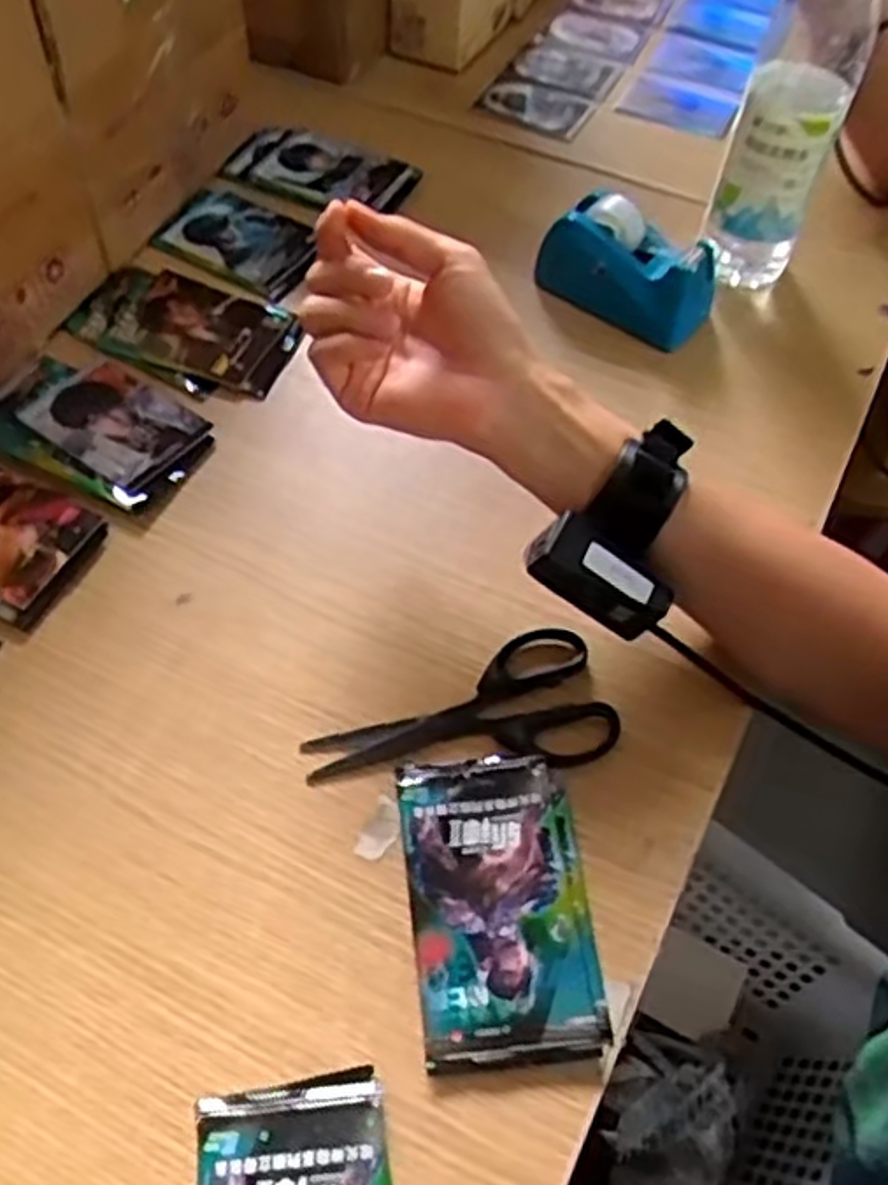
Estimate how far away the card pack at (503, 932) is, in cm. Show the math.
Edges: (485, 756), (521, 1065)
Actual size across the line of sight ≈ 13.9 cm
Size in pixels = sqrt((521 - 485)^2 + (1065 - 756)^2) = 311 px
Focal length ≈ 1010 px
Distance = focal length * actual size / size in pixels = 1010 * 13.9 / 311 = 45.1 cm
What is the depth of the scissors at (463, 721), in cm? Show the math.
Edges: (301, 745), (620, 723)
Actual size across the line of sight ≈ 16.1 cm
Size in pixels = sqrt((620 - 301)^2 + (745 - 723)^2) = 320 px
Distance = focal length * actual size / size in pixels = 1010 * 16.1 / 320 = 50.8 cm
